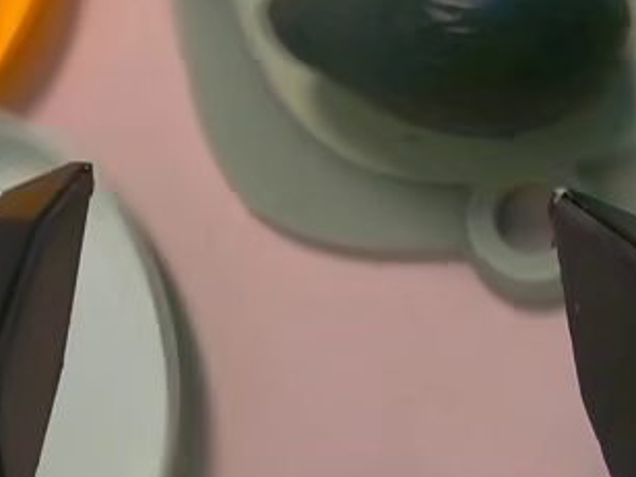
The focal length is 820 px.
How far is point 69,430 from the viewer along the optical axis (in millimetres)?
337

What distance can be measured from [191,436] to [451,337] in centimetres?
11.4

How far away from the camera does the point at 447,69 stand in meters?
0.18

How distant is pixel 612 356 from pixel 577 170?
0.394ft

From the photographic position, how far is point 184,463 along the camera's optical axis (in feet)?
1.01

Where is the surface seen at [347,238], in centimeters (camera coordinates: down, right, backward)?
(0.0, 0.9, -26.2)

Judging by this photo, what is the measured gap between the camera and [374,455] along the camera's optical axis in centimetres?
26.5

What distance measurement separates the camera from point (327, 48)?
0.645ft

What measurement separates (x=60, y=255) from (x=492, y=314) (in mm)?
157

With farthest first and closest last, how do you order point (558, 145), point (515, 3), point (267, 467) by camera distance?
point (267, 467) → point (558, 145) → point (515, 3)

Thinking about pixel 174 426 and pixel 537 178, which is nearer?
pixel 537 178

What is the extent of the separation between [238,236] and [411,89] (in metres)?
0.12

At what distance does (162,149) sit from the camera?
302 mm

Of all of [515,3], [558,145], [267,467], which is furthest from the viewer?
[267,467]

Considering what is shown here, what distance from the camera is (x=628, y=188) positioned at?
8.42 inches

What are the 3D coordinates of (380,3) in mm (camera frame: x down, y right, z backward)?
(-53, 14, -182)

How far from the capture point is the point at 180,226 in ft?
0.99

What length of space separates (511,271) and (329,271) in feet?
0.20

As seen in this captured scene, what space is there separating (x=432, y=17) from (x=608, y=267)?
0.08 meters

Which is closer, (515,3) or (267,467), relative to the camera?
(515,3)

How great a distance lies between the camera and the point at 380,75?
0.19 metres

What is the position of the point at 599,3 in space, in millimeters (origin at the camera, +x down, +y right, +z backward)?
(-49, 59, -172)

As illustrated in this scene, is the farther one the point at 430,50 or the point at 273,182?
the point at 273,182
